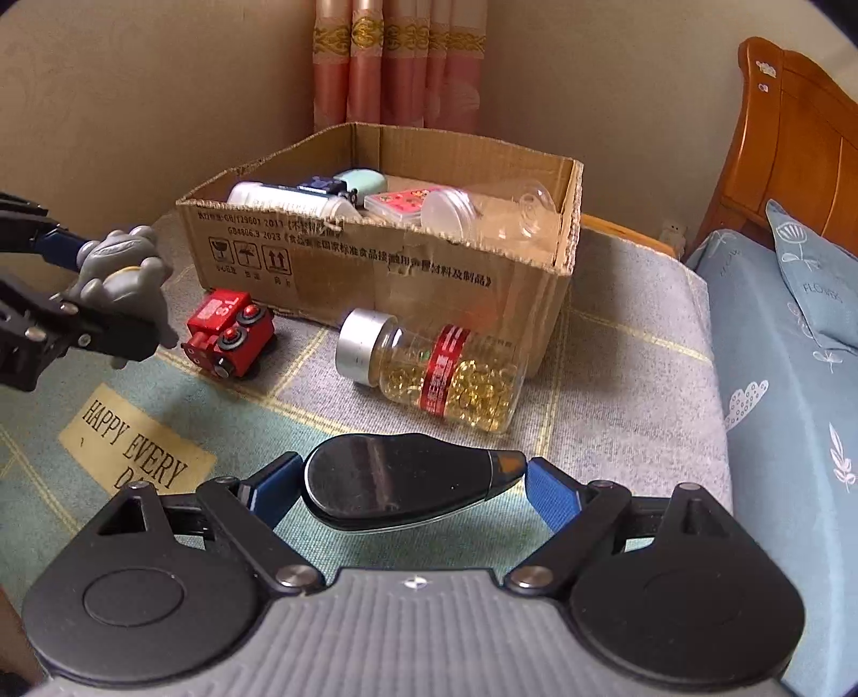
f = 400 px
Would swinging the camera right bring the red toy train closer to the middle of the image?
No.
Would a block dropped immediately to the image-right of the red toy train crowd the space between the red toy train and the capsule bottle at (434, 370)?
Yes.
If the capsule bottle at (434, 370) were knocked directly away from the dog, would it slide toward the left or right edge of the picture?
Right.
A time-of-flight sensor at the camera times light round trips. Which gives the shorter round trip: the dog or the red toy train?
The dog.
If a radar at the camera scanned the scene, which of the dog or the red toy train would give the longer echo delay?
The red toy train.
